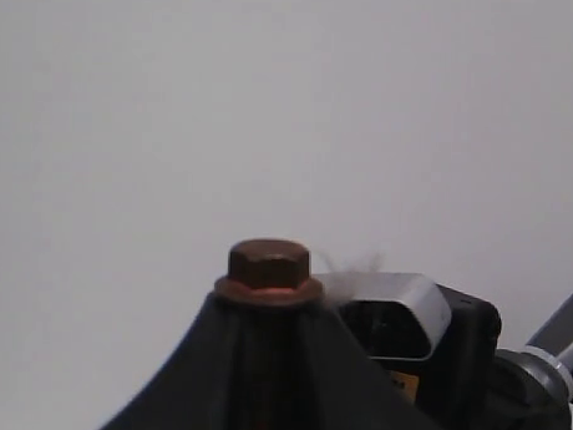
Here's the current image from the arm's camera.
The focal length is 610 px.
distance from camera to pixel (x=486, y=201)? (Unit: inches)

22.9

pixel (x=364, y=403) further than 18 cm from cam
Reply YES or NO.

NO

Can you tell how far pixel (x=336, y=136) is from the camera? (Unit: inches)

22.7

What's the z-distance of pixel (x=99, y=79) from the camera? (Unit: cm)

58.4

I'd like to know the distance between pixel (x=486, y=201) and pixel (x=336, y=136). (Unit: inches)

5.9

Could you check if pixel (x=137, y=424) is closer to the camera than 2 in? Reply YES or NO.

NO

